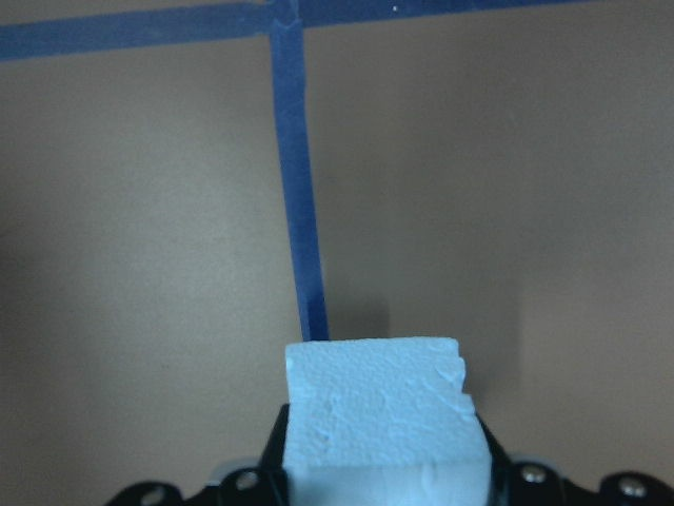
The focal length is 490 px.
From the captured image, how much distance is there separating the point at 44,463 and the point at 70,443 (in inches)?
0.67

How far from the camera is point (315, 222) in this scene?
17.1 centimetres

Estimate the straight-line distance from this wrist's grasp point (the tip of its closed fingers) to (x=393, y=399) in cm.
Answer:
2.8

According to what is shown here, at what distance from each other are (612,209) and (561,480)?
0.102 m

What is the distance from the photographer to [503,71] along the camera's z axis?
154 mm

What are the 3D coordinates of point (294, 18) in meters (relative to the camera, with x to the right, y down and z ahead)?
(-0.014, -0.071, 0.148)

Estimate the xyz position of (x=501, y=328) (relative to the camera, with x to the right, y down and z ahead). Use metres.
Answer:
(0.062, 0.029, 0.186)

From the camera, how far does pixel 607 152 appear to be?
0.536 ft

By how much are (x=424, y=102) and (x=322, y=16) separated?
41 millimetres

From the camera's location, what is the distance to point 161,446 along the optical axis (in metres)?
0.205

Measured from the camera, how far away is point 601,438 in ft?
0.674

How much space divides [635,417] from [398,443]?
0.134 metres

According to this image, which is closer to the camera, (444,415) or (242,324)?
(444,415)

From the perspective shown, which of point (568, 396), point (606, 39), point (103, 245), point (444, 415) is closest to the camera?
point (444, 415)

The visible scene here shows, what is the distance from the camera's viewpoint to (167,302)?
0.594ft

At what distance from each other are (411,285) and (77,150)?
0.123 metres

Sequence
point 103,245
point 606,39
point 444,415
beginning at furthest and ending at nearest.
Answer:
point 103,245 > point 606,39 > point 444,415

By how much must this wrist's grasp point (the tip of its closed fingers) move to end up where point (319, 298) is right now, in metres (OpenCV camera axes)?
(-0.019, -0.041, 0.021)

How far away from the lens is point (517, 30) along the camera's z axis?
0.492 ft

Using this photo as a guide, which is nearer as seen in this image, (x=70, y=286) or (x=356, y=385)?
(x=356, y=385)

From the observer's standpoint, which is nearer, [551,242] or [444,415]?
[444,415]

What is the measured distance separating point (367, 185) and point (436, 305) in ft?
0.173

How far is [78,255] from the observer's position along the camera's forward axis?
0.174m

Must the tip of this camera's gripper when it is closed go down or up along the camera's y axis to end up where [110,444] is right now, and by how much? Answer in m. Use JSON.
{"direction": "down", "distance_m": 0.022}

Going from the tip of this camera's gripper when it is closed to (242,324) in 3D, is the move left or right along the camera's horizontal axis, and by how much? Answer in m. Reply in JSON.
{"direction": "left", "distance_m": 0.048}

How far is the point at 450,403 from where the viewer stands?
5.29 inches

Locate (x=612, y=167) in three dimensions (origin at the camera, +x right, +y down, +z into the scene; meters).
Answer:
(0.092, -0.029, 0.165)
